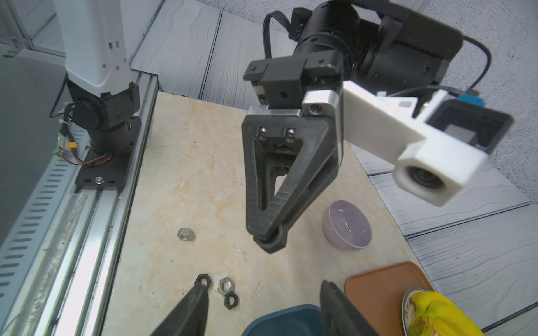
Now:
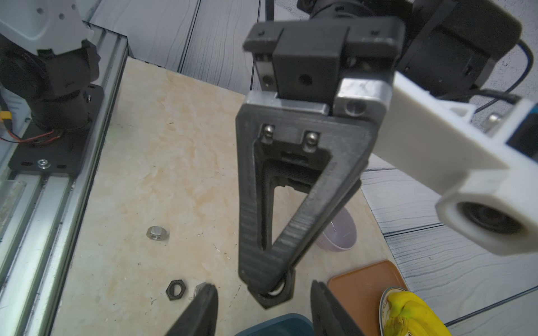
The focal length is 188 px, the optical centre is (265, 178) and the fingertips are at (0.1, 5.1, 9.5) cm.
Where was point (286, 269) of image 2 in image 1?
[278, 223]
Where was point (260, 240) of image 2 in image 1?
[261, 206]
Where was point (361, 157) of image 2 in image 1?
[323, 141]
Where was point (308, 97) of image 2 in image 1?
[287, 105]
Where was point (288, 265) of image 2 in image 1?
[280, 220]
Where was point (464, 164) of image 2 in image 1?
[403, 140]
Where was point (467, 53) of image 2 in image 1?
[423, 58]
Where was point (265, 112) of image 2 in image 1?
[260, 119]
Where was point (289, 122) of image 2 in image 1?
[276, 123]
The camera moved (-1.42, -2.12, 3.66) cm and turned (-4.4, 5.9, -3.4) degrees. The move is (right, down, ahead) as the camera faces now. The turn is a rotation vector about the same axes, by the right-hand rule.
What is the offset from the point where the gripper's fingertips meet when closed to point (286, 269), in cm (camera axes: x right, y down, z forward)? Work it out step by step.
In image 1: (278, 223)
Lens distortion: small
Without the rotation = (278, 223) rotated by (4.4, -5.9, 3.4) degrees = (256, 208)
Parallax in y = 208 − 269 = -61 px
Pixels from centre = 208 − 178 = 30 px
Depth = (focal length × move down − pixels from centre × move ahead) ÷ parallax = (188 × (-2.12) − 30 × 3.66) ÷ (-61) = (-398.56 − 109.8) ÷ (-61) = -508.36 ÷ (-61) = 8.3 cm
Right of the camera ≈ 0.9 cm
Down from the camera ≈ 3.7 cm
Offset = (right, down, depth) − fingertips = (0.9, 3.7, 8.3) − (0.1, 5.1, 9.5) = (0.8, -1.4, -1.2) cm
Is that point where the fingertips would close? maybe
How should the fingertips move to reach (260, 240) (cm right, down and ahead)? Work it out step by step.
In image 1: (261, 206)
Lens distortion: small
Without the rotation = (261, 206) rotated by (4.4, -5.9, 3.4) degrees = (240, 191)
Parallax in y = 191 − 240 = -49 px
Pixels from centre = 191 − 178 = 13 px
Depth = (focal length × move down − pixels from centre × move ahead) ÷ parallax = (188 × (-2.12) − 13 × 3.66) ÷ (-49) = (-398.56 − 47.58) ÷ (-49) = -446.14 ÷ (-49) = 9.1 cm
Right of the camera ≈ -0.2 cm
Down from the camera ≈ 2.8 cm
Offset = (right, down, depth) − fingertips = (-0.2, 2.8, 9.1) − (0.1, 5.1, 9.5) = (-0.3, -2.3, -0.4) cm
Is that point where the fingertips would close? no
